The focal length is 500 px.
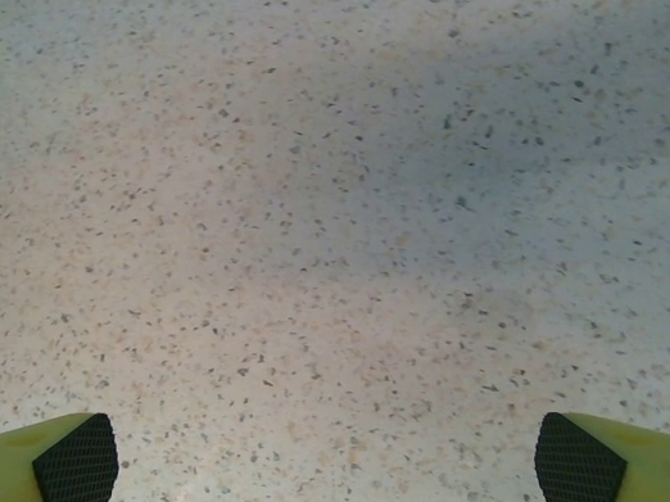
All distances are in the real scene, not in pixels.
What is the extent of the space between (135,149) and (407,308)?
0.485 feet

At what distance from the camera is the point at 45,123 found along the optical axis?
254mm

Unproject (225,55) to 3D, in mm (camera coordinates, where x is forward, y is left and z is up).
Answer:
(228, 50, 89)

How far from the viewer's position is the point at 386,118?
203 millimetres

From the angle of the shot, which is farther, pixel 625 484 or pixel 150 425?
pixel 150 425

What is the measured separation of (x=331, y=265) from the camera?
0.662 ft

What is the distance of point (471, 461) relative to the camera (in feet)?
0.587

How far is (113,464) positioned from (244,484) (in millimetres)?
122

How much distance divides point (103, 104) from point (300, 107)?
105mm

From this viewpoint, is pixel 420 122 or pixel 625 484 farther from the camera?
pixel 420 122

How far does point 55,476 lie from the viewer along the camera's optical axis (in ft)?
0.242

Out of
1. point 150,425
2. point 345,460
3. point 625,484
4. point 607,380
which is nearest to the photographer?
point 625,484

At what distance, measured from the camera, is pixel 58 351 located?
0.770 ft

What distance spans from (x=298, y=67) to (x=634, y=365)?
0.171 meters

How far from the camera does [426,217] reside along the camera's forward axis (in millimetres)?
194

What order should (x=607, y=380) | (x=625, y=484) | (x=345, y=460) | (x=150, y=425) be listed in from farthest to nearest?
1. (x=150, y=425)
2. (x=345, y=460)
3. (x=607, y=380)
4. (x=625, y=484)

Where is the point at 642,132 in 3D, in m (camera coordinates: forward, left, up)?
(0.176, -0.107, 0.041)

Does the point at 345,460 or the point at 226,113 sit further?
the point at 226,113

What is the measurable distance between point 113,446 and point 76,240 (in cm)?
17.3

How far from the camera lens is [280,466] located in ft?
0.649

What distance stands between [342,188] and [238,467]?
122mm

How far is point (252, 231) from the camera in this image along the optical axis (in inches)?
8.40

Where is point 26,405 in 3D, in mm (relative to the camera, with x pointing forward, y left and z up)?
(236, 150, -75)
